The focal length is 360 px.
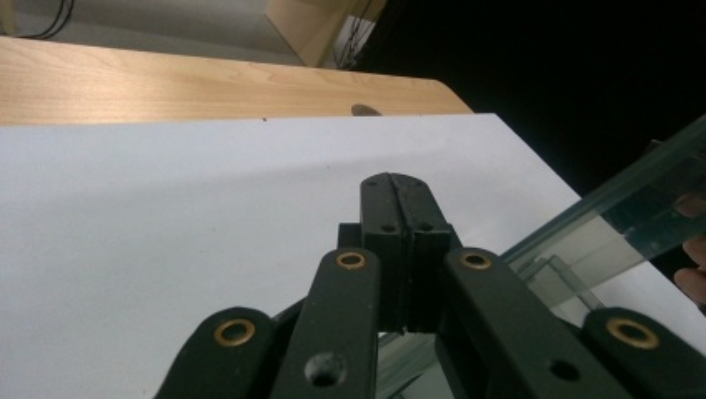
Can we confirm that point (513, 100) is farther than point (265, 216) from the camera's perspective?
Yes

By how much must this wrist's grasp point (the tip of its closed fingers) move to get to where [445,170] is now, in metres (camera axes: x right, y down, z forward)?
(0.077, -0.030, 0.230)

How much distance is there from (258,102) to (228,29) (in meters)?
1.685

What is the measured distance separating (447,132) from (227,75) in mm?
234

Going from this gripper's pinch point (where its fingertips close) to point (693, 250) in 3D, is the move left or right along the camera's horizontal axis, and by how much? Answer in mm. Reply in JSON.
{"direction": "right", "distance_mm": 238}

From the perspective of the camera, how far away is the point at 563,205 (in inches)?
16.61

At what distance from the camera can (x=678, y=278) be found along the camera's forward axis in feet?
0.908

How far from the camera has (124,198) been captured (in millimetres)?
168

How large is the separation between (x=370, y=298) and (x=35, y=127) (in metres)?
0.194

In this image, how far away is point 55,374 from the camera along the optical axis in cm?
11.7

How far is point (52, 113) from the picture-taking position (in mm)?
203

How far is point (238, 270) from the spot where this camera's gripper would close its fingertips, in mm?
94

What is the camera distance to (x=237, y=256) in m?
0.176

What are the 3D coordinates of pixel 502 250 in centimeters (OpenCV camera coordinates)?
(12.3, 4.2, 29.7)

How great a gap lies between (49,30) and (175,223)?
146.7cm

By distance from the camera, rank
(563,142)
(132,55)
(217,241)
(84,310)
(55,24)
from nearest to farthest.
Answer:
(84,310) < (217,241) < (132,55) < (563,142) < (55,24)

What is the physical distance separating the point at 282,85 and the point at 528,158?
1.071ft

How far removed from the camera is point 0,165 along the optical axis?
151 mm

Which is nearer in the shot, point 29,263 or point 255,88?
point 29,263

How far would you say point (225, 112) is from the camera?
0.279m

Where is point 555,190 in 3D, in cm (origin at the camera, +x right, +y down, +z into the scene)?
(24.8, -1.1, 44.0)

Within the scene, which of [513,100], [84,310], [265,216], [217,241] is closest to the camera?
[84,310]

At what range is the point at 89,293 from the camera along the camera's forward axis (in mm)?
136

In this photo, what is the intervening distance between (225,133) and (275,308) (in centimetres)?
12.0

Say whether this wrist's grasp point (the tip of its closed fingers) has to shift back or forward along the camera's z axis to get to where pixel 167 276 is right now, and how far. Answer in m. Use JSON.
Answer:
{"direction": "forward", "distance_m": 0.042}

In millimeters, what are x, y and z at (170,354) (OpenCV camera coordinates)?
(-69, 59, 136)

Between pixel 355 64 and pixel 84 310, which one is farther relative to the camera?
pixel 355 64
